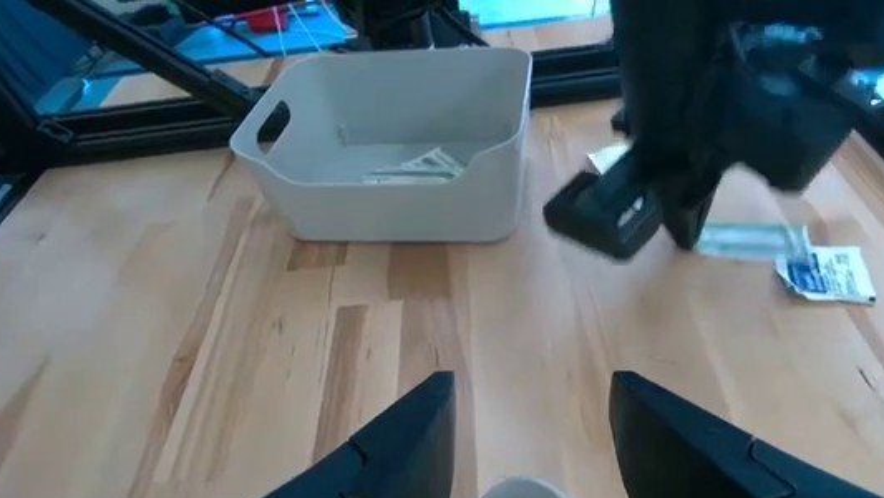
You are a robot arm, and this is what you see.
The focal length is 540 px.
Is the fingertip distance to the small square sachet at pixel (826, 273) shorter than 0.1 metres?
no
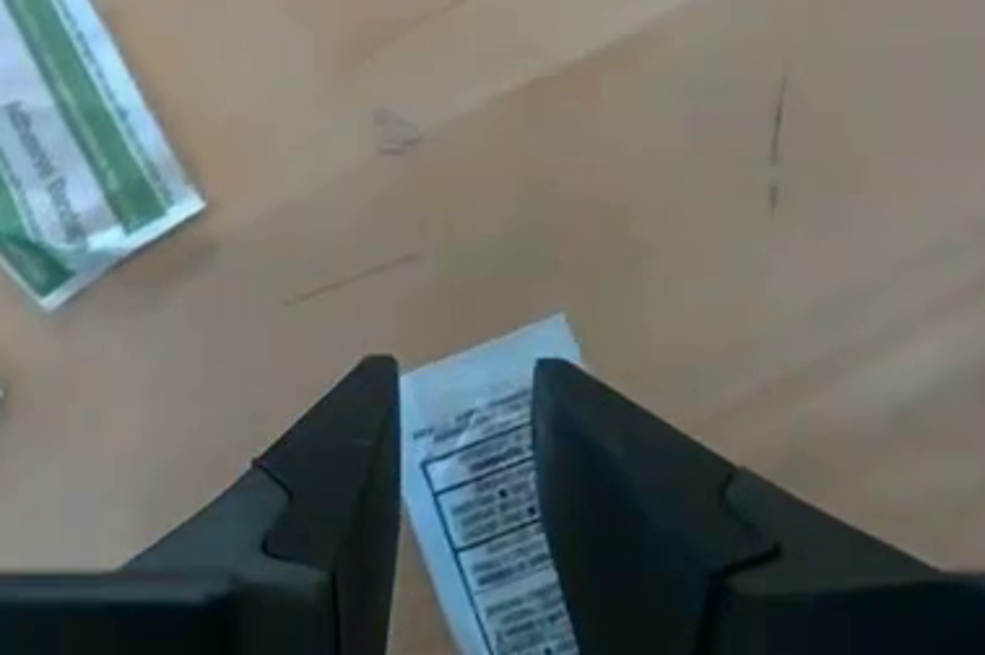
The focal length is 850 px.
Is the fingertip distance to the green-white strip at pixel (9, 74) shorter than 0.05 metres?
no
